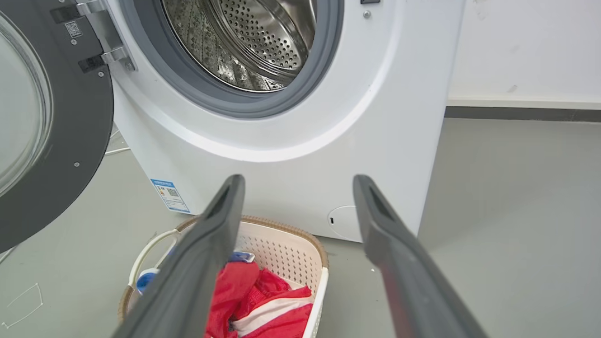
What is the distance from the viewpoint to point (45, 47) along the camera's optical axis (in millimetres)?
373

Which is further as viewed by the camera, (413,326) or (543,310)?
(543,310)

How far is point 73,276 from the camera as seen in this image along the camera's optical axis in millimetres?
658

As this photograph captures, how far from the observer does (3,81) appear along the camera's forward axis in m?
0.348

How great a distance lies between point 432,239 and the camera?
0.615 m

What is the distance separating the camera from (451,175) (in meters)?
0.760

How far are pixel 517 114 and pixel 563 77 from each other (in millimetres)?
150

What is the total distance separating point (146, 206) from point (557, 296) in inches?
39.25

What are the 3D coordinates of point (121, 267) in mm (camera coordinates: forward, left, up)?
(661, 440, -241)

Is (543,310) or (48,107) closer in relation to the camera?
(48,107)

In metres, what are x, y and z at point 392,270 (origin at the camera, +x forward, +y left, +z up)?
(0.080, -0.026, -0.029)

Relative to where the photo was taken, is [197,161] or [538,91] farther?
[538,91]

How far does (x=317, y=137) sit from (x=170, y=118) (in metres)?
0.295

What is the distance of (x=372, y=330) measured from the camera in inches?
19.29

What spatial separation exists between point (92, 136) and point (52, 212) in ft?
0.494

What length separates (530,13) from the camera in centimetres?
72.7

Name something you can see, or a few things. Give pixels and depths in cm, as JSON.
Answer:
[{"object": "drum", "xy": [251, 30], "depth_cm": 74.3}]

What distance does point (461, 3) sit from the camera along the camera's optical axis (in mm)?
279
